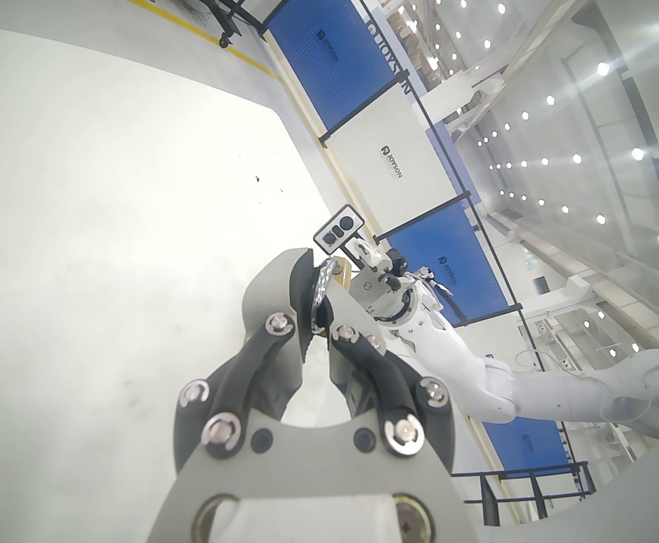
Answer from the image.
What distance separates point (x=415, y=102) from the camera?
254.3 cm
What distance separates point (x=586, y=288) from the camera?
412.5 cm
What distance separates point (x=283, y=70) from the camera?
291.1 cm
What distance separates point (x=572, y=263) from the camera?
464.2 cm
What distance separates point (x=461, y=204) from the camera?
267.2 cm
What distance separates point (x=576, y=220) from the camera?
441.1 cm
